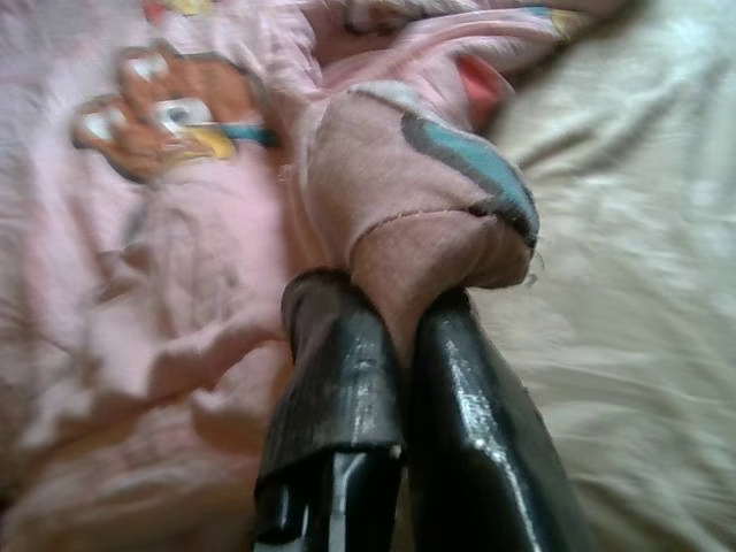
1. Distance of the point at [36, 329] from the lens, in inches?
12.8 inches.
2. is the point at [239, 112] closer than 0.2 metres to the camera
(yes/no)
No.
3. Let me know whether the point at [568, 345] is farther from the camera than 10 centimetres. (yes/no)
Yes.
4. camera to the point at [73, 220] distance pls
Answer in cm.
37.6 centimetres.
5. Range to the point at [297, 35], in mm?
472 millimetres.
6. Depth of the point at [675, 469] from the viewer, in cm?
28.3 centimetres.
